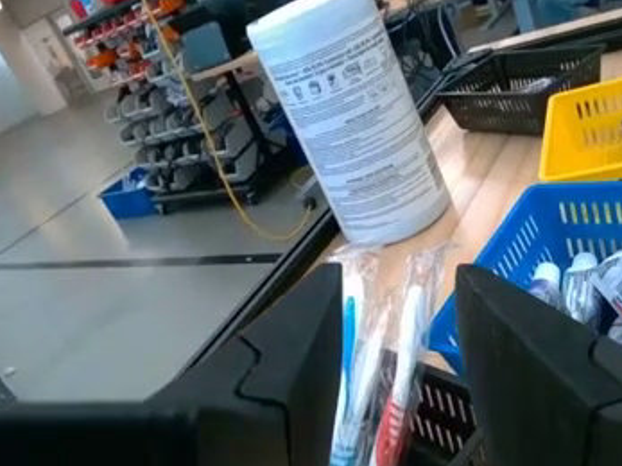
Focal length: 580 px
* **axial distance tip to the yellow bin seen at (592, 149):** 15.3 inches
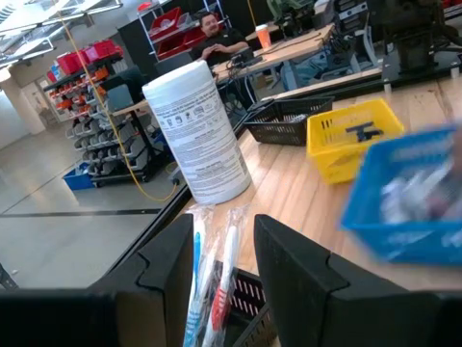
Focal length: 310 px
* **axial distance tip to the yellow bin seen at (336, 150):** 10.8 inches
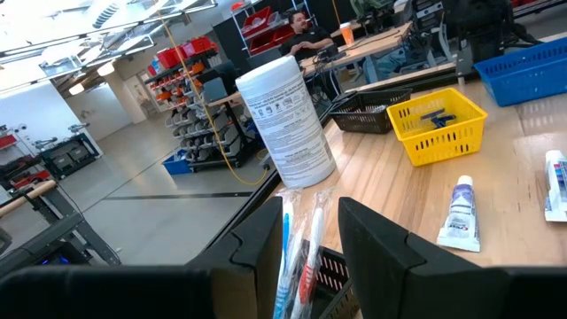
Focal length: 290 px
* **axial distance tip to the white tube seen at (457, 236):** 5.9 inches
